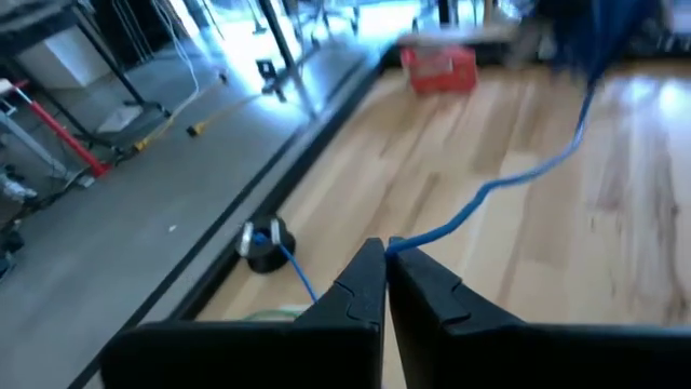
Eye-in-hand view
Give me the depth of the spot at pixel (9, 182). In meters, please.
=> Looks like 2.507 m.
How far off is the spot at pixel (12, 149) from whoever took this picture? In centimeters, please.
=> I'd estimate 290.7 cm.
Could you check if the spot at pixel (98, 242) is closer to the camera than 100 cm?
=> no
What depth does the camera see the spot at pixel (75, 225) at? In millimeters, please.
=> Somewhere near 2273 mm.
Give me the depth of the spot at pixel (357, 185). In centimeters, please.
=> It's roughly 49.3 cm from the lens.
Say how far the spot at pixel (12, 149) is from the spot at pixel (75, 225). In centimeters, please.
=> Close to 134.1 cm.
